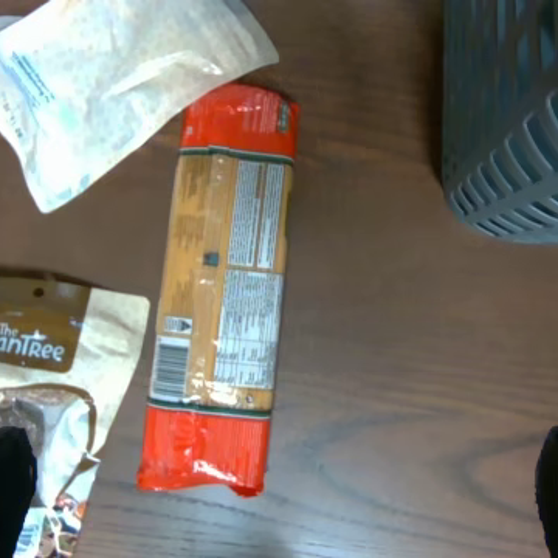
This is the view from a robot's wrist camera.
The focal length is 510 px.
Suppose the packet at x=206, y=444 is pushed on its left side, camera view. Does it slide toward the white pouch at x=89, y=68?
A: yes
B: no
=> B
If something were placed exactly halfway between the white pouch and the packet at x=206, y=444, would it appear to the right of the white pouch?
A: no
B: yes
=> B
